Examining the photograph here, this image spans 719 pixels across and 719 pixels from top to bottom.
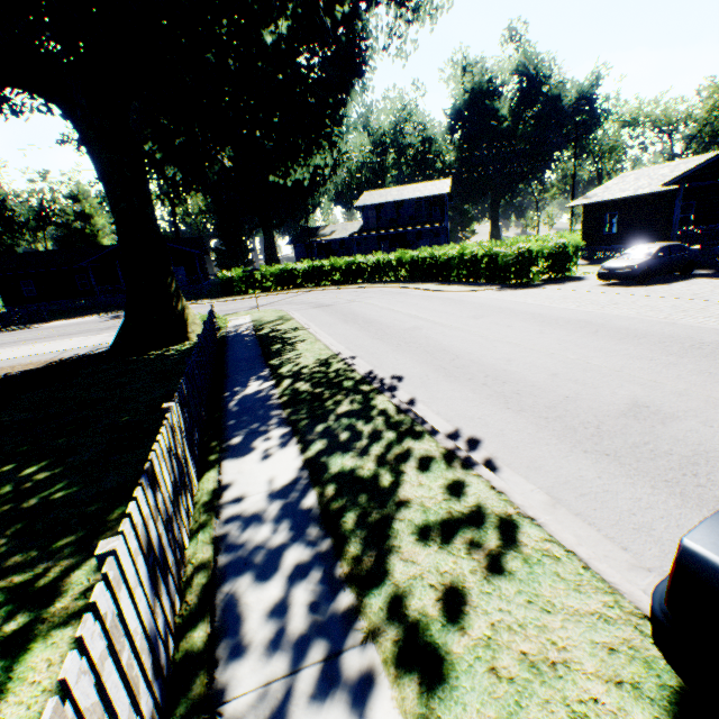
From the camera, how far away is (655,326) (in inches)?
390

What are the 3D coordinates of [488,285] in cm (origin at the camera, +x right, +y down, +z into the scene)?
(745, -426, 2083)

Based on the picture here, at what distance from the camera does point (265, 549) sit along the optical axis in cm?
367

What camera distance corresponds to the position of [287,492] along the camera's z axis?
453 centimetres

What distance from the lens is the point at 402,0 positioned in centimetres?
1474

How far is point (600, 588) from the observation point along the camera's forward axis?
2904mm

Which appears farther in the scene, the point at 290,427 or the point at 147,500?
the point at 290,427

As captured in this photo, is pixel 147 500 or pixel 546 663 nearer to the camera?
pixel 546 663

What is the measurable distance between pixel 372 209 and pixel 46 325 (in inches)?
1367

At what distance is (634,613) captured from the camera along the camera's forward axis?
2.69 m

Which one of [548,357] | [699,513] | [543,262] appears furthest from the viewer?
[543,262]

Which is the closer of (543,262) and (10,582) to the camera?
(10,582)

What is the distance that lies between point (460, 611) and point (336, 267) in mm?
31323

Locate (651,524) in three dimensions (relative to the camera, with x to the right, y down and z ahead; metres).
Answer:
(2.92, 1.65, 3.60)

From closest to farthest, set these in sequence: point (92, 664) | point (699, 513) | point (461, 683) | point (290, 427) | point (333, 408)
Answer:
point (92, 664)
point (461, 683)
point (699, 513)
point (290, 427)
point (333, 408)

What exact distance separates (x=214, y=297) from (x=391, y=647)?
36350 mm

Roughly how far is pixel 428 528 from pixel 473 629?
1051 mm

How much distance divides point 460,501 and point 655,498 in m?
2.10

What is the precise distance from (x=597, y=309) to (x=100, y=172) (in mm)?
18538

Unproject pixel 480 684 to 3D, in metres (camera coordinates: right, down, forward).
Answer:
(0.80, 2.14, 2.37)

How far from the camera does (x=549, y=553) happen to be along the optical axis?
327cm

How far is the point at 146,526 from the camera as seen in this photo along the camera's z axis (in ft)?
9.34

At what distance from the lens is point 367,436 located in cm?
565
